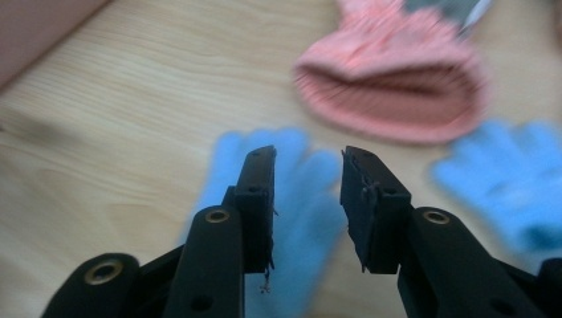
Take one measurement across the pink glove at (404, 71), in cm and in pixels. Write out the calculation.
Physical span ≈ 8.8 cm
Endpoints: (305, 51), (488, 88)
Span in pixels = √((488 − 305)² + (88 − 51)²) = 187 px
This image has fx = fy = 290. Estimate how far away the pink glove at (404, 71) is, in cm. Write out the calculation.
Distance from the camera = focal length × physical span ÷ span in pixels = 290 × 8.8 ÷ 187 = 13.6 cm
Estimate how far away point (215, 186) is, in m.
0.15
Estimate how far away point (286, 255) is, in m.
0.14
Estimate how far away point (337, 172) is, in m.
0.16
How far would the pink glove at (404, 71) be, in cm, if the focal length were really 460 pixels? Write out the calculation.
Distance from the camera = focal length × physical span ÷ span in pixels = 460 × 8.8 ÷ 187 = 21.6 cm
